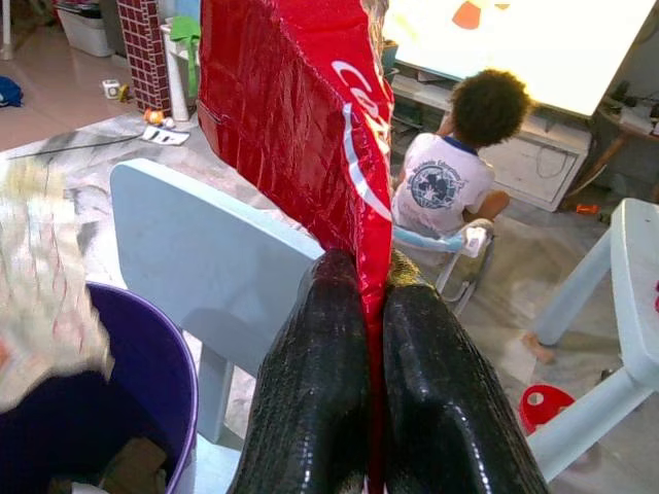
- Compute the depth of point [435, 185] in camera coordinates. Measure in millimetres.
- It's 1104 mm away.
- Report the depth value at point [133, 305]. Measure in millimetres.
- Point [133, 305] sits about 367 mm away.
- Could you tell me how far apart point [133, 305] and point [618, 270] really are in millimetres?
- Best guess: 766 mm.
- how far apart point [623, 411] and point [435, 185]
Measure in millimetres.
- I get 646 mm.
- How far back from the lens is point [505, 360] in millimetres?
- About 1073 mm.
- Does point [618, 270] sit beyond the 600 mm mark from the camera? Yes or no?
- Yes.
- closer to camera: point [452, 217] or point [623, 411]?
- Point [623, 411], by the look of it.
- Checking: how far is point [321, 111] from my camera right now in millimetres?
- That's 96 mm.
